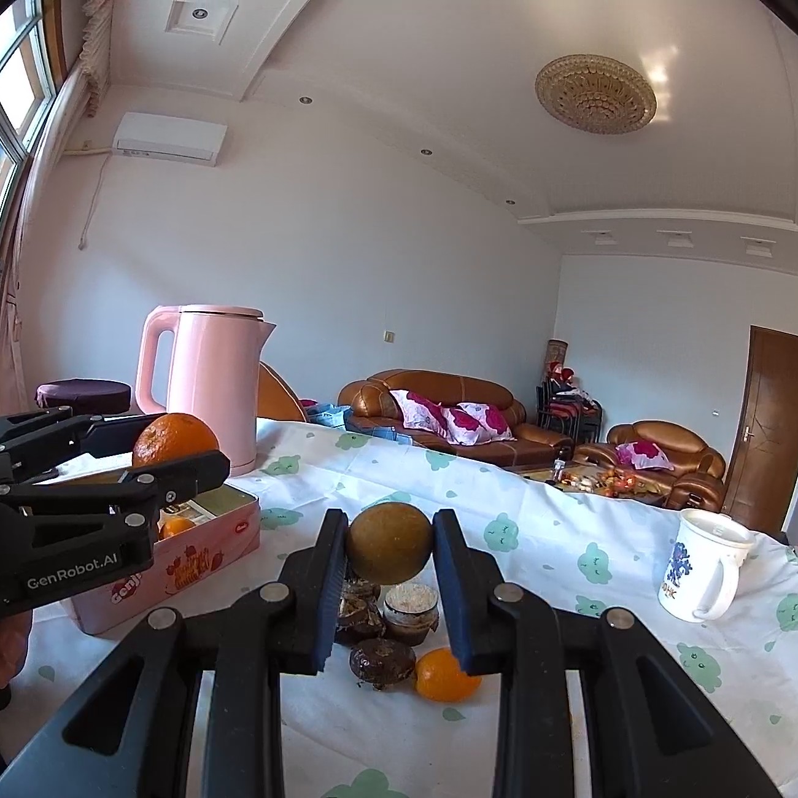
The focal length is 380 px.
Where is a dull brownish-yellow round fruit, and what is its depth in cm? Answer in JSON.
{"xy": [390, 538], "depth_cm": 10.8}
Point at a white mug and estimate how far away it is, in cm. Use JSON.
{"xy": [701, 536], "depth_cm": 25.0}
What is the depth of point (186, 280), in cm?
215.2
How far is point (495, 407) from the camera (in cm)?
337.9
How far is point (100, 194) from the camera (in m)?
1.609
